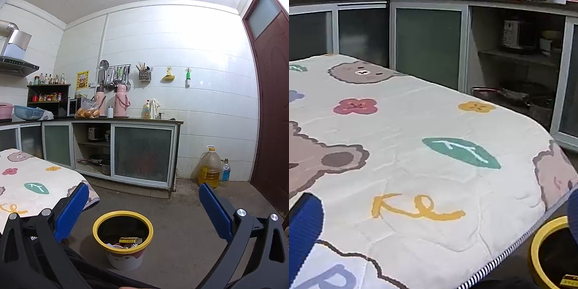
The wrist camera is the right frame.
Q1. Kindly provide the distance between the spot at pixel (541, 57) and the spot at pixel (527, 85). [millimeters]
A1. Approximately 327 mm.

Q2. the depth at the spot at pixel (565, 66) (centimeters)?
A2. I'd say 120.3 cm.

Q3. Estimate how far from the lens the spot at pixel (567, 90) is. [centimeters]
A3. About 124.8 cm from the camera.

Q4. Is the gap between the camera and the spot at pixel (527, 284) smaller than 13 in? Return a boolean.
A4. True

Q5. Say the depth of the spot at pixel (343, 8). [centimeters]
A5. Maybe 161.9 cm.

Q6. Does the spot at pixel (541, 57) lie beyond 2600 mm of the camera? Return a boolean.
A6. False

